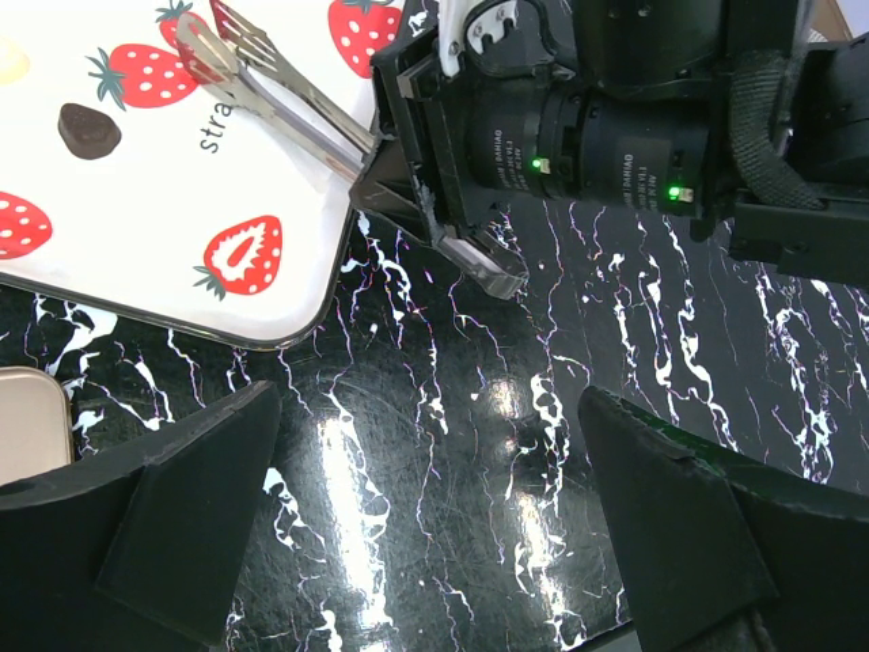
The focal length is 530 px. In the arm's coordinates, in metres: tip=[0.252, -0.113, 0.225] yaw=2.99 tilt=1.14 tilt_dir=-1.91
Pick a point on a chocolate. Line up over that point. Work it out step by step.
Chocolate: at (88, 132)
Going straight down, the gripper lands at: (306, 431)
Error right in the picture: about -0.146 m
Error up in the picture: about 0.176 m
Picture right, in the arm's axes = (cos(yaw), sin(yaw)) = (cos(2.99), sin(2.99)) = (-0.989, 0.151)
Picture up, in the arm's axes = (-sin(yaw), cos(yaw)) = (-0.151, -0.989)
Move = error right * picture right + error up * picture up = -0.146 * (-0.989, 0.151) + 0.176 * (-0.151, -0.989) = (0.118, -0.196) m
Target = tip + move = (0.252, -0.113) + (0.118, -0.196) = (0.370, -0.309) m
Length of the move = sqrt(0.118^2 + (-0.196)^2) = 0.229 m
Lined up to begin with (within 0.02 m)? 0.229 >= 0.02, so no
